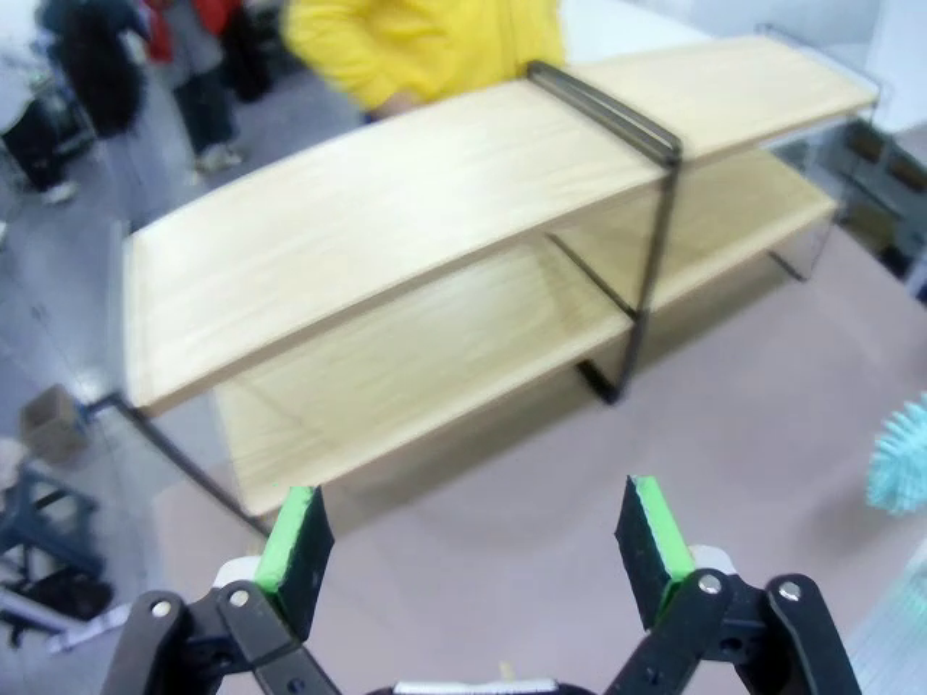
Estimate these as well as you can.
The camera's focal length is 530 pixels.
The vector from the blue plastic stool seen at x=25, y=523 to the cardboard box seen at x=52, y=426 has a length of 0.56 m.
